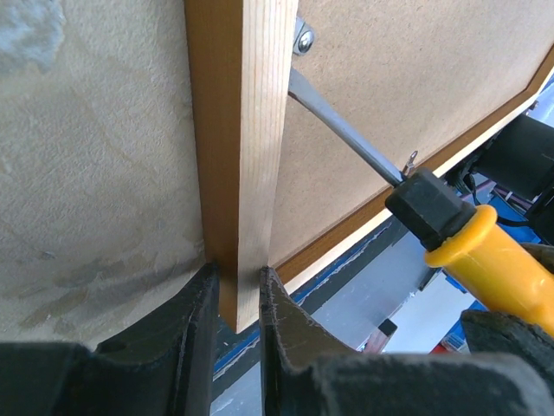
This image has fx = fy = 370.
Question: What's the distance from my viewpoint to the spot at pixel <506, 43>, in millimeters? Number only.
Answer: 235

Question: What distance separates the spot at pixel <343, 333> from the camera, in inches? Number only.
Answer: 18.7

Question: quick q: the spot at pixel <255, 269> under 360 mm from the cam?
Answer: yes

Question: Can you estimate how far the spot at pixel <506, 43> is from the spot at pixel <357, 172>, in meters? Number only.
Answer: 0.138

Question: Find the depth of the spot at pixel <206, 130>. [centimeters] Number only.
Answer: 10.1

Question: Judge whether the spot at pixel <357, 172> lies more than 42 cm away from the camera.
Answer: no

